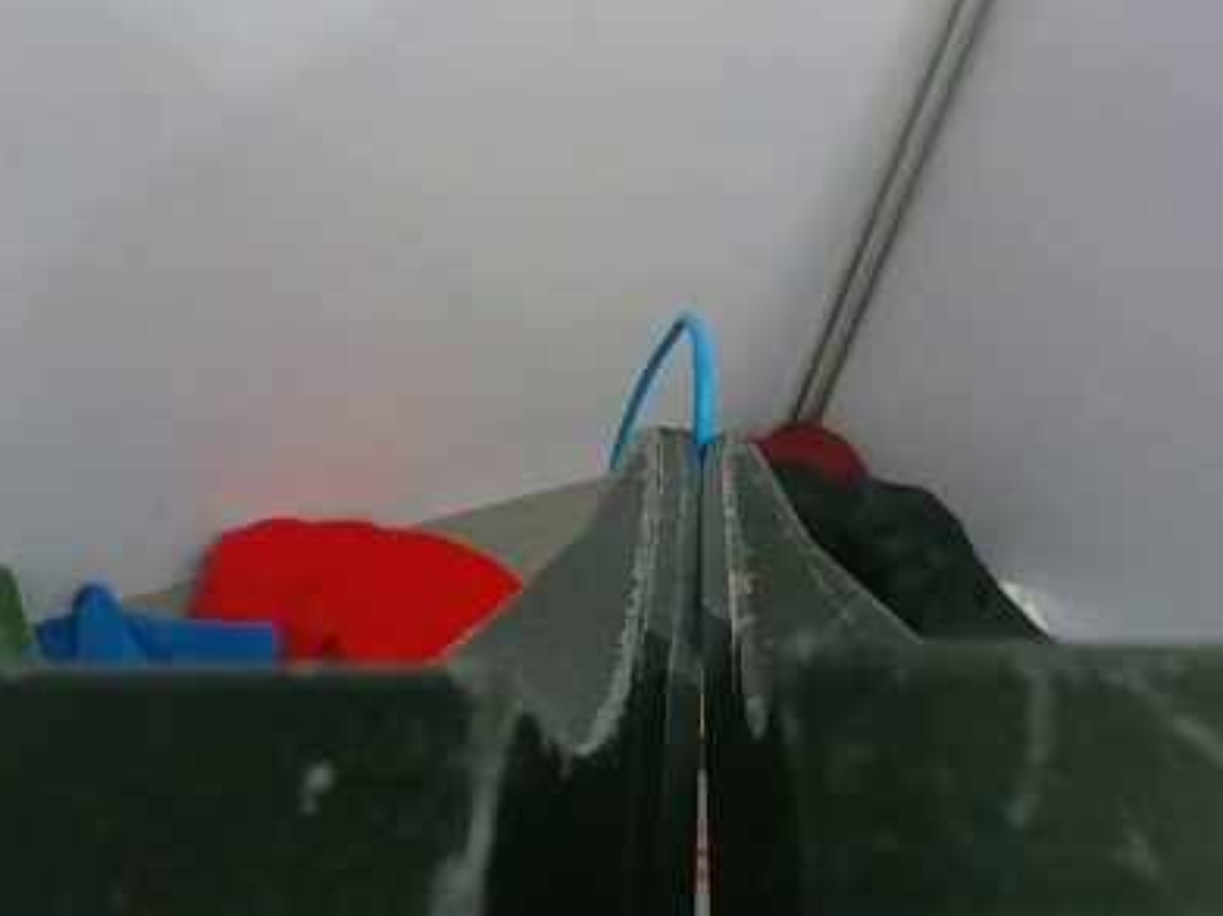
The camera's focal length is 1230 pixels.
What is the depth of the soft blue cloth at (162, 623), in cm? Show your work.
Actual span ≈ 15.0 cm
Endpoints: (42, 623), (267, 623)
Span in the image = 267 - 42 = 225 px
Depth = focal length × actual span / span in the image = 1230 × 15.0 / 225 = 82.0 cm
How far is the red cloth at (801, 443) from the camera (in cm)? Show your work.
Actual span ≈ 8.8 cm
Endpoints: (770, 434), (860, 461)
Span in the image = √((860 - 770)² + (461 - 434)²) = 94 px
Depth = focal length × actual span / span in the image = 1230 × 8.8 / 94 = 115.1 cm
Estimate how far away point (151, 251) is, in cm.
71.6
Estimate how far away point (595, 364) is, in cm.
101.1
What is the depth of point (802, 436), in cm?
115.9
